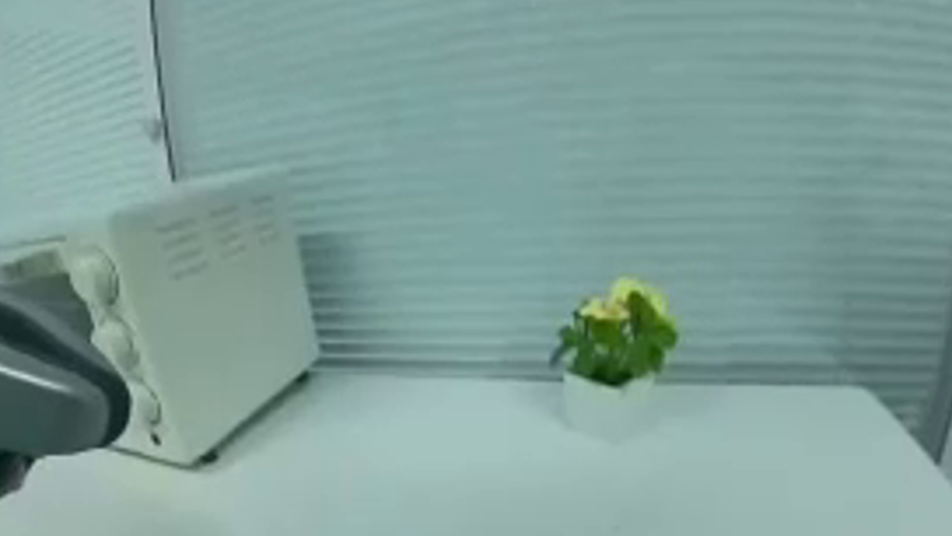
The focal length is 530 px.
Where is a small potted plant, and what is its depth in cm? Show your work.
Location: (617, 341)
Edges: (563, 336), (656, 376)
Apparent size = √((656 − 563)² + (376 − 336)²) = 101 px
Real size ≈ 9.5 cm
Distance = focal length × real size ÷ apparent size = 530 × 9.5 ÷ 101 = 49.9 cm
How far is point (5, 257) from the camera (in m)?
0.411
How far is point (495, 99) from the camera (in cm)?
56.9
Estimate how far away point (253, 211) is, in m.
0.544
